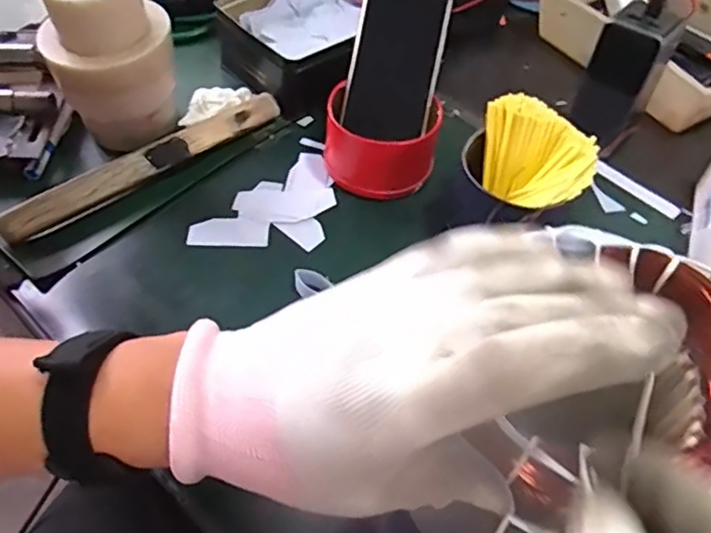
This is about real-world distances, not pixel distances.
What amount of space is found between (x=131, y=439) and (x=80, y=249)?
322 millimetres

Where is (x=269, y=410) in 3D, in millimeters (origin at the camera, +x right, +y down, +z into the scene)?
(-31, 53, 216)

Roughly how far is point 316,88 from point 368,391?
465 mm

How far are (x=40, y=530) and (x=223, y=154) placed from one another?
0.382 meters

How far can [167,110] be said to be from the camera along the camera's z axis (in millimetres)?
587

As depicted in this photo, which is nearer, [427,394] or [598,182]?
[427,394]

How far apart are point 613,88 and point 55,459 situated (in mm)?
536

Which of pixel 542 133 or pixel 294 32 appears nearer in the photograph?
pixel 542 133

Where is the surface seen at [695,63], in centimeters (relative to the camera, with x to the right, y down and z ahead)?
(36.1, -21.6, 67.2)

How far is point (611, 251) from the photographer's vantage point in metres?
0.307

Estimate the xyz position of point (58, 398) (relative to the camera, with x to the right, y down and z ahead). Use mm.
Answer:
(-123, 55, 242)

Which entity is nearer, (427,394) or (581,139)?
(427,394)

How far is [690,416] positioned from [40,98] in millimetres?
580

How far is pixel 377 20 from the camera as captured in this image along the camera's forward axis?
55.6 centimetres

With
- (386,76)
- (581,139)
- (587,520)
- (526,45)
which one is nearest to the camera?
(587,520)

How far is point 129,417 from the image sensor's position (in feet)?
0.788

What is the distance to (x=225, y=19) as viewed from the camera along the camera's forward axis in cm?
64.7

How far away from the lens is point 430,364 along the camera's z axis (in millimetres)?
192

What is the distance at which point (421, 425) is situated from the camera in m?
0.189

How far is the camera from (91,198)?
0.525 meters

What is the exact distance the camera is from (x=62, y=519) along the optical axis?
520mm

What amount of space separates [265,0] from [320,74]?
0.467 feet

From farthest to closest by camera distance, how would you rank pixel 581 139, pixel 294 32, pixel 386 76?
pixel 294 32 → pixel 386 76 → pixel 581 139
